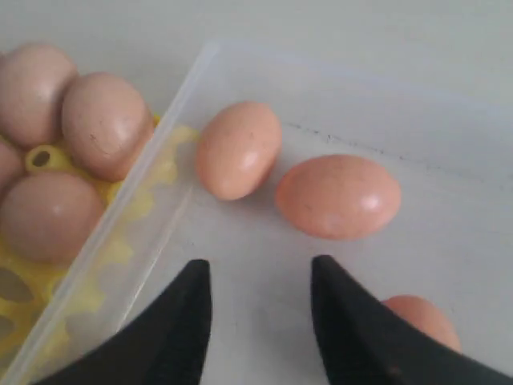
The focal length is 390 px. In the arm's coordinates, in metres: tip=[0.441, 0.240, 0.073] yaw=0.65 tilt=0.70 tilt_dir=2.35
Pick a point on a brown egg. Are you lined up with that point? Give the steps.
Brown egg: at (38, 72)
Where the gripper would land, going straight down: (272, 298)
Gap right in the picture ≈ -0.108 m
Gap up in the picture ≈ 0.098 m
Picture right, in the arm's axes = (cos(yaw), sin(yaw)) = (cos(0.65), sin(0.65)) = (0.796, 0.605)
Picture up, in the arm's axes = (-sin(yaw), cos(yaw)) = (-0.605, 0.796)
Move = gap right * picture right + gap up * picture up = -0.108 * (0.796, 0.605) + 0.098 * (-0.605, 0.796) = (-0.145, 0.013) m
Goal = tip + move = (0.441, 0.240) + (-0.145, 0.013) = (0.296, 0.253) m
Length of the move = sqrt((-0.145)^2 + 0.013^2) = 0.146 m
Lined up (within 0.02 m)? 0.146 >= 0.02, so no
